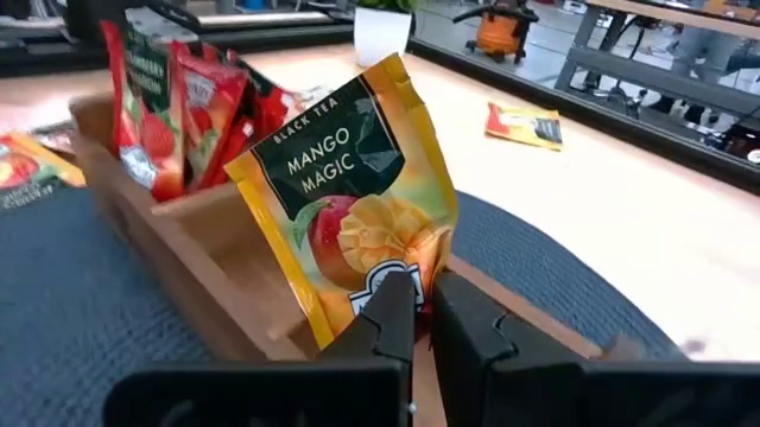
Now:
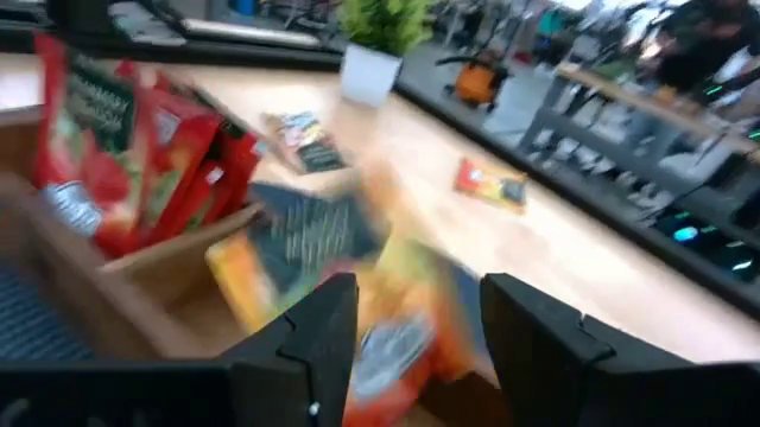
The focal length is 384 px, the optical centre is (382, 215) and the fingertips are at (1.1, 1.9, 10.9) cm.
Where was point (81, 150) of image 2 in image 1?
[137, 116]
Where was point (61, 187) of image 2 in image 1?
[127, 151]
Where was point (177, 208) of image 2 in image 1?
[218, 161]
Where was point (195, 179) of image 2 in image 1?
[231, 134]
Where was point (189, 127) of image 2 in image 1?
[221, 88]
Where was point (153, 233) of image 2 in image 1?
[200, 184]
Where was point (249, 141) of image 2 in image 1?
[276, 96]
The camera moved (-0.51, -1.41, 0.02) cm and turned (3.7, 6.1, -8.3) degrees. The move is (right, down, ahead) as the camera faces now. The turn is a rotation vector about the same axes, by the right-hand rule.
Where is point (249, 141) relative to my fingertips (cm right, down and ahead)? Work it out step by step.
Same point in image 1: (276, 96)
Lens distortion: small
With the camera's turn undone = (276, 96) rotated by (-3.7, -6.1, 8.3) degrees = (250, 102)
Disparity in y = 102 - 141 = -39 px
Pixels from centre = 102 - 215 = -113 px
Depth = (focal length * move down - pixels from centre * move ahead) / disparity = (384 * (-1.41) - (-113) * 0.02) / (-39) = (-541.44 - (-2.26)) / (-39) = -539.18 / (-39) = 13.8 cm
Right of the camera = (x - centre x) * depth / focal length = (249 - 382) * 13.8 / 384 = -4.8 cm
Down from the camera = (y - centre y) * depth / focal length = (141 - 215) * 13.8 / 384 = -2.7 cm
Offset = (right, down, depth) - fingertips = (-4.8, -2.7, 13.8) - (1.1, 1.9, 10.9) = (-5.9, -4.6, 2.9) cm
Between the fingers? no
